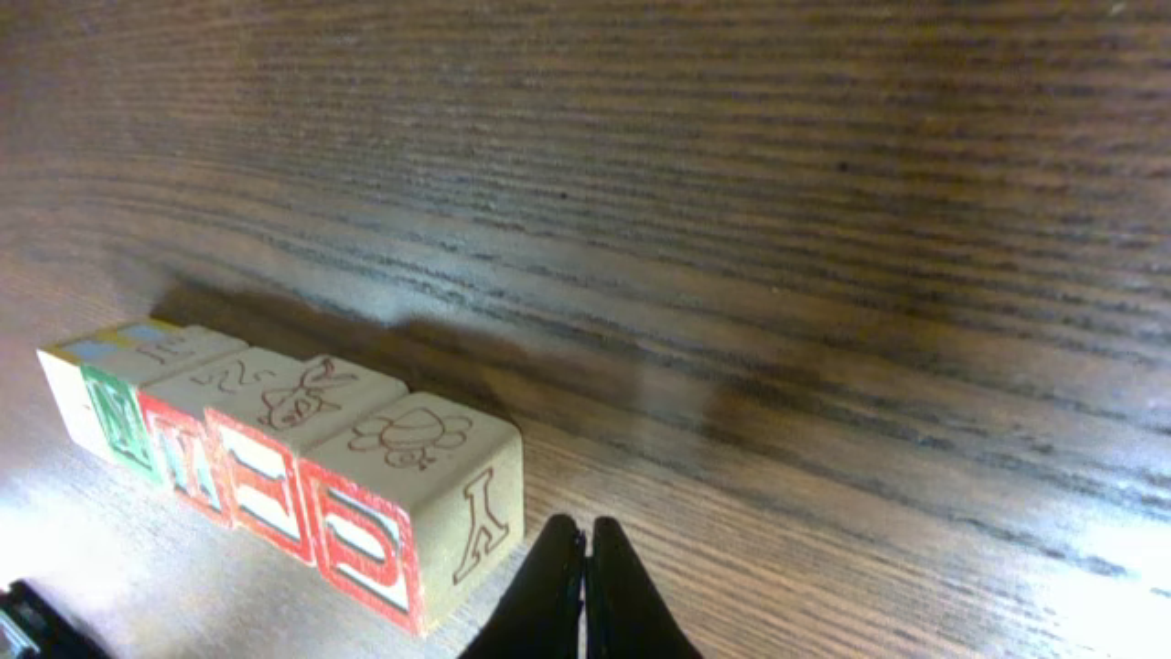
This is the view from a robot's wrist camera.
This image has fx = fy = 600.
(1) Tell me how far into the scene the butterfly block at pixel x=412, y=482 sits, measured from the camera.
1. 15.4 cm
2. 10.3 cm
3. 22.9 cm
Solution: 2
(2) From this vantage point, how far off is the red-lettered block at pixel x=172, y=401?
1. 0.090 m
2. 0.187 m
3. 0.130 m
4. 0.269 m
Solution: 3
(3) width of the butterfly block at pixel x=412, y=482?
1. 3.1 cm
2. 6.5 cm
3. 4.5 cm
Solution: 3
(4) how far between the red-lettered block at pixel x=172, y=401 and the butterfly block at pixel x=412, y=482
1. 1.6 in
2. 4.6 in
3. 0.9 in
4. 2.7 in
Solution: 4
